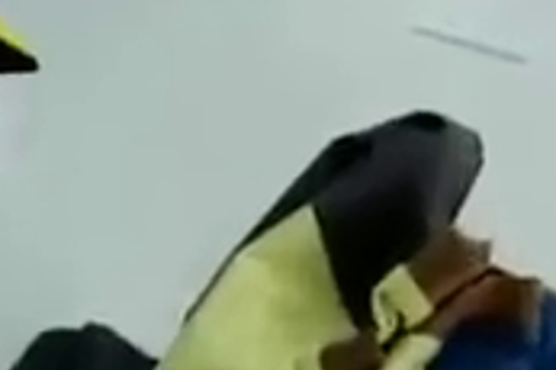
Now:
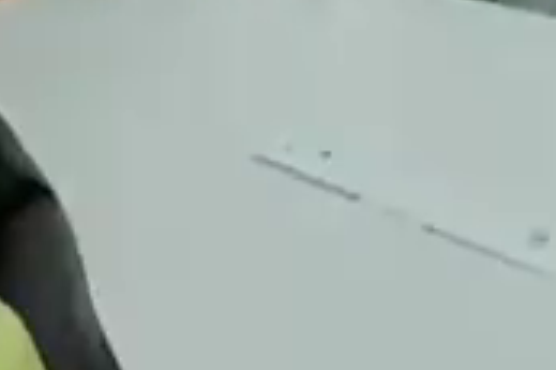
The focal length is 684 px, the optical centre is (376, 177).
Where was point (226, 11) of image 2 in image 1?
out of view
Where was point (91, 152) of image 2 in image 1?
[259, 33]
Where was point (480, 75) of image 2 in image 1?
out of view
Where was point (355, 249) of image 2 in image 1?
[522, 96]
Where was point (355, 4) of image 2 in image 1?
out of view
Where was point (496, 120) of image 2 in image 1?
out of view
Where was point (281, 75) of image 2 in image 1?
out of view
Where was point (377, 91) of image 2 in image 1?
out of view
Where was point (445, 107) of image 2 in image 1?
out of view
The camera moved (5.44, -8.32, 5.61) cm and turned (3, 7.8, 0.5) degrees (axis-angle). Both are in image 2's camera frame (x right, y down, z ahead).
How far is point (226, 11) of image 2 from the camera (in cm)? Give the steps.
Match in image 1: out of view, so can't triangulate
Depth by eye ≈ 101.5 cm
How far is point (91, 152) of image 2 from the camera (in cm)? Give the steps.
Match in image 1: (259, 33)
Lens distortion: too large to triangulate
Depth by eye ≈ 58.5 cm
